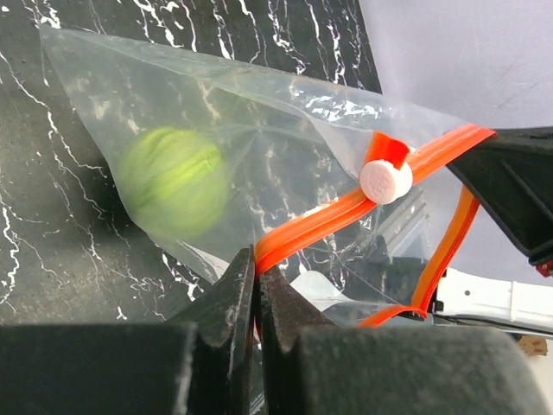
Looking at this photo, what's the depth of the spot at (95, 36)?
13.3 in
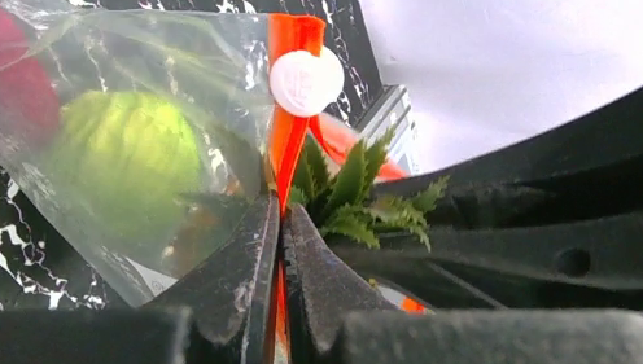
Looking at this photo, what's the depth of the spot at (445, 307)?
8.0 in
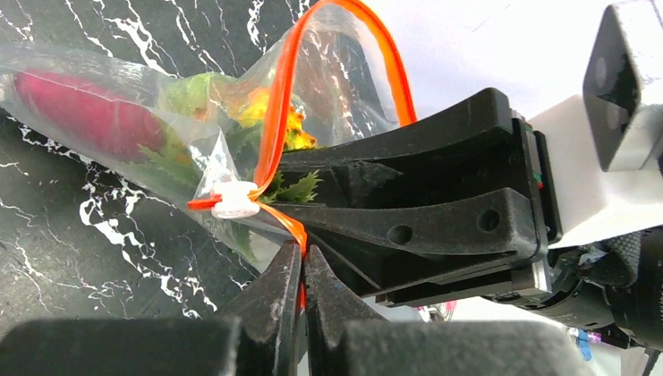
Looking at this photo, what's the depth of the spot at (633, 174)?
5.1 in
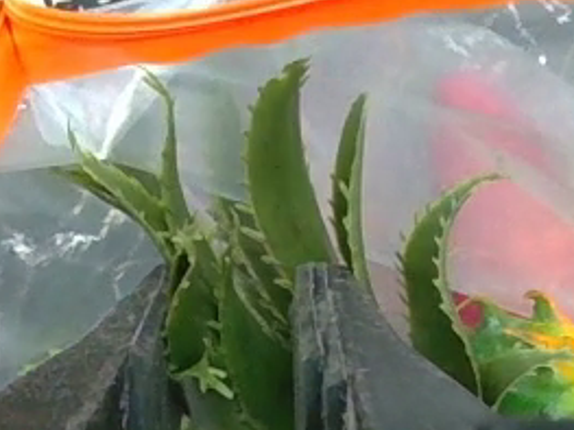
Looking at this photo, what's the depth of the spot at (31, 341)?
14.6 in
